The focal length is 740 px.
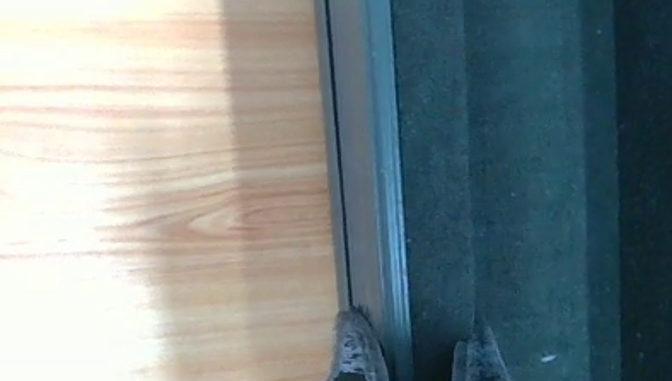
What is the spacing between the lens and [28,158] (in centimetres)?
15.5

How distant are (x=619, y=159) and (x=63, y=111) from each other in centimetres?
11.3

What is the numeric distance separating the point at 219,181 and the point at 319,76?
0.032 m

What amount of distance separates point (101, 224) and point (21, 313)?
0.024 m

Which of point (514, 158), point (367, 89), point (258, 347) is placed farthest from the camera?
point (258, 347)

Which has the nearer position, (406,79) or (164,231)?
(406,79)

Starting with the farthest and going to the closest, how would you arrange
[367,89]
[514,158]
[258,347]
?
[258,347], [514,158], [367,89]

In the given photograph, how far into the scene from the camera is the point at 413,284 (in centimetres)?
11.8

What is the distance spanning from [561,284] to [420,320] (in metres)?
0.045

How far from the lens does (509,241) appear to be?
14.5 cm

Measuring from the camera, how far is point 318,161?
16.6 centimetres

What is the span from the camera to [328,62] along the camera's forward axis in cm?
14.3

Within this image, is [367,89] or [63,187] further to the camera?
[63,187]

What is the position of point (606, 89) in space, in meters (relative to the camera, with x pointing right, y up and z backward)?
(0.056, 0.021, -0.148)

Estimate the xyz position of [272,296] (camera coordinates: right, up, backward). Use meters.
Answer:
(-0.014, -0.024, -0.166)

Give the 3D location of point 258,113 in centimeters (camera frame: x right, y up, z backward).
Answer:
(-1.6, 1.6, -16.3)

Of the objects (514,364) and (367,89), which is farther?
(514,364)

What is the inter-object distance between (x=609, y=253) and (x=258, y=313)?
0.078 meters

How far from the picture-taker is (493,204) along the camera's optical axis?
0.144 m

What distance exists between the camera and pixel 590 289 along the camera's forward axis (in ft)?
0.490

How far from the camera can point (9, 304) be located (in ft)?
0.512

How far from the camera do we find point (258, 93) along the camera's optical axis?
16.3 cm

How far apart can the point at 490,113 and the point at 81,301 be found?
0.302 ft
